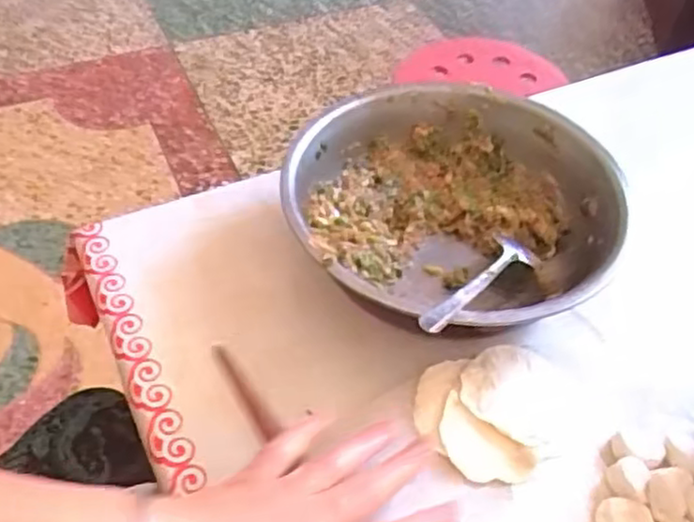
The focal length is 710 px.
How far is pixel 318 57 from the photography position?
1.850m

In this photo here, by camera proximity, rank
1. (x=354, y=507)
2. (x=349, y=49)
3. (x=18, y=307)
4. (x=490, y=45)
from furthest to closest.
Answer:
(x=349, y=49) → (x=490, y=45) → (x=18, y=307) → (x=354, y=507)

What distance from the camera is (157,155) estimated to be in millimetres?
1551

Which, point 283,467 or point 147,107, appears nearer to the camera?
point 283,467

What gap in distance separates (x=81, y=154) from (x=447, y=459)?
1312 millimetres

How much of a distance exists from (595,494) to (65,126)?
1467 millimetres

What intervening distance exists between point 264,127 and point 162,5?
0.573 m

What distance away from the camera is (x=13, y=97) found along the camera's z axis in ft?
5.517

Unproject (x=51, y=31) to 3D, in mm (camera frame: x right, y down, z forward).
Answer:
(-746, -579, 1798)

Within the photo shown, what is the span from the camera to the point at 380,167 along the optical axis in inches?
23.61

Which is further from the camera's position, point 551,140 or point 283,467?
point 551,140

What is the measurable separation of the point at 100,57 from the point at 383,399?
1.620 metres

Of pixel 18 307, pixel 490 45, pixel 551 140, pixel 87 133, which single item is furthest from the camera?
pixel 87 133

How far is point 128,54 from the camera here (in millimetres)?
1800

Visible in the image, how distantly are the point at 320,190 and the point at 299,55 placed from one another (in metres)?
1.401

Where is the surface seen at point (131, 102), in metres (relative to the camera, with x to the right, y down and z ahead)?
(-0.508, -0.373, 1.683)

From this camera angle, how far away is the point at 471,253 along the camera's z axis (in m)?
0.565

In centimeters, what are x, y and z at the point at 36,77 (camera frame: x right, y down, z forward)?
(-74.7, -44.1, 171.3)

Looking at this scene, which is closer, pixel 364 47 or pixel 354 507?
pixel 354 507

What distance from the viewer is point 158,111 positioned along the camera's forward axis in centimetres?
165.5

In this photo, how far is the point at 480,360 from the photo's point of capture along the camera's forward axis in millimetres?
470

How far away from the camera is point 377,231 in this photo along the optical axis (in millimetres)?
549

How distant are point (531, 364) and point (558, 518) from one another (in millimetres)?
105
